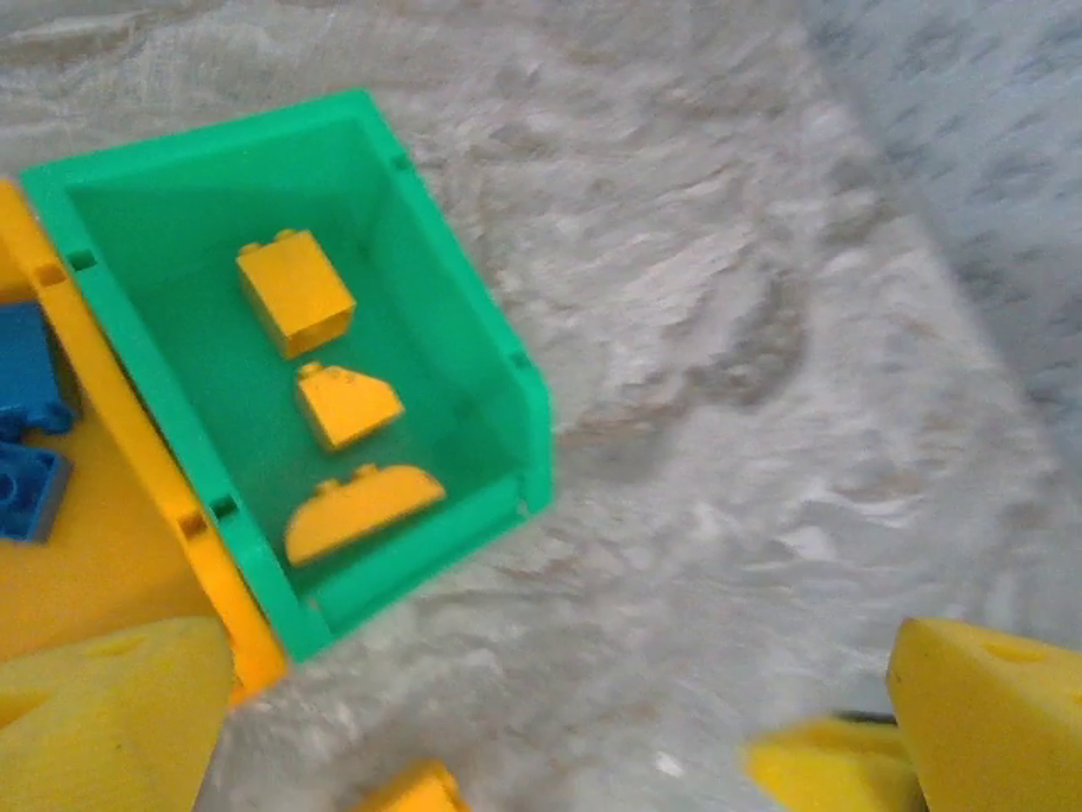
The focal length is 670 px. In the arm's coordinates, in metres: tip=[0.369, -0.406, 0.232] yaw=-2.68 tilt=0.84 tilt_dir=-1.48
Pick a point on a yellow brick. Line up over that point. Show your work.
Yellow brick: pixel (301, 303)
Where the gripper would land: (373, 639)
Gap right in the picture ≈ -0.044 m
Gap up in the picture ≈ 0.129 m
Picture right, in the arm's axes = (cos(yaw), sin(yaw)) = (cos(-2.68), sin(-2.68)) = (-0.895, -0.445)
Picture up, in the arm's axes = (-sin(yaw), cos(yaw)) = (0.445, -0.895)
Move = gap right * picture right + gap up * picture up = -0.044 * (-0.895, -0.445) + 0.129 * (0.445, -0.895) = (0.097, -0.096) m
New position = tip + move = (0.369, -0.406) + (0.097, -0.096) = (0.466, -0.502) m
Distance to move = sqrt(0.097^2 + (-0.096)^2) = 0.136 m
Lined up before the move (within 0.02 m)? 0.136 >= 0.02, so no
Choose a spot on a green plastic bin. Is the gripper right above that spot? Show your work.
Green plastic bin: pixel (153, 219)
Where the gripper would land: (373, 639)
Gap right in the picture ≈ -0.099 m
Gap up in the picture ≈ 0.145 m
Picture right, in the arm's axes = (cos(yaw), sin(yaw)) = (cos(-2.68), sin(-2.68)) = (-0.895, -0.445)
Picture up, in the arm's axes = (-sin(yaw), cos(yaw)) = (0.445, -0.895)
Move = gap right * picture right + gap up * picture up = -0.099 * (-0.895, -0.445) + 0.145 * (0.445, -0.895) = (0.153, -0.086) m
New position = tip + move = (0.369, -0.406) + (0.153, -0.086) = (0.522, -0.492) m
Distance to move = sqrt(0.153^2 + (-0.086)^2) = 0.176 m
Lined up (within 0.02 m)? 0.176 >= 0.02, so no
